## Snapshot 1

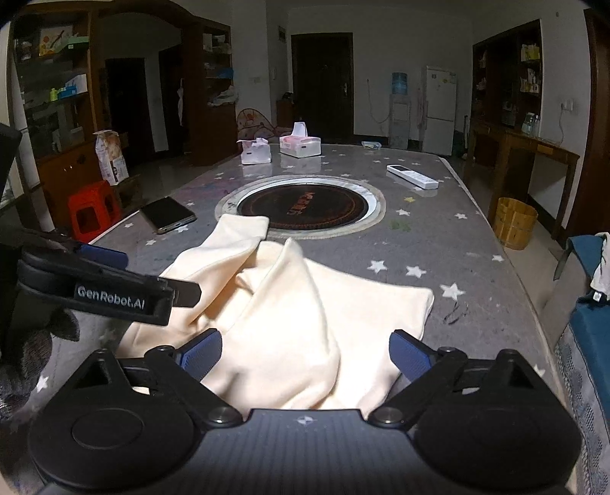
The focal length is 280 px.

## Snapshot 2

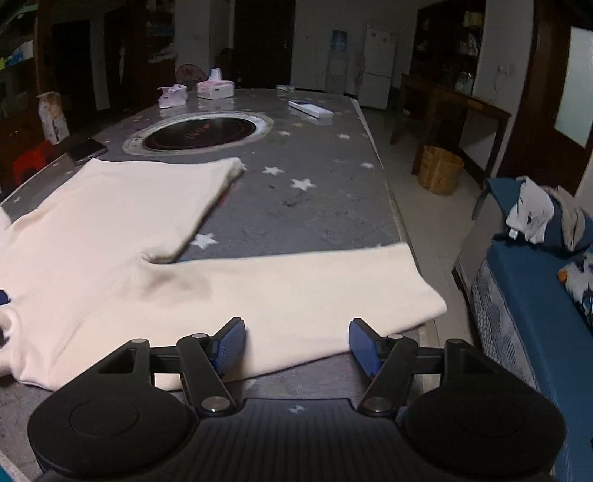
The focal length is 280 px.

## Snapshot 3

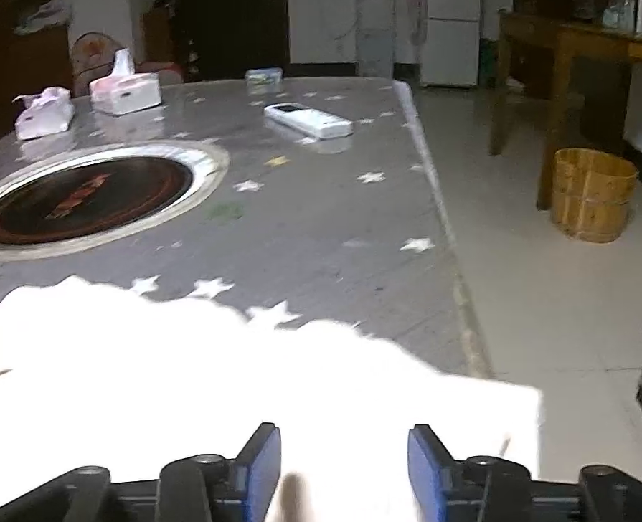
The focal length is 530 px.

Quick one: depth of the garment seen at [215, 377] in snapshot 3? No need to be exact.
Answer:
0.2m
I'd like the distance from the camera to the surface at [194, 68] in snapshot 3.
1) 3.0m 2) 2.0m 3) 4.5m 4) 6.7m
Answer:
3) 4.5m
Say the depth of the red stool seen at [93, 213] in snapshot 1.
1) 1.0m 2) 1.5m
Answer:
2) 1.5m
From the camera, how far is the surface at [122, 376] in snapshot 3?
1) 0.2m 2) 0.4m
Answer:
1) 0.2m
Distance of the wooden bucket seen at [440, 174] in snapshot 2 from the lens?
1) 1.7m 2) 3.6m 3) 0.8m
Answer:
1) 1.7m
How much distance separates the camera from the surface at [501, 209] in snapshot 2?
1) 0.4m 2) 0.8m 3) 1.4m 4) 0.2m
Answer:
2) 0.8m
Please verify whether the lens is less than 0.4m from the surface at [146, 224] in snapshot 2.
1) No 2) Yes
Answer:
2) Yes
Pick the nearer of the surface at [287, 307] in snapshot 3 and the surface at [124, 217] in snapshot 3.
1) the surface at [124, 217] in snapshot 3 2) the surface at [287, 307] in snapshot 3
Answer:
2) the surface at [287, 307] in snapshot 3
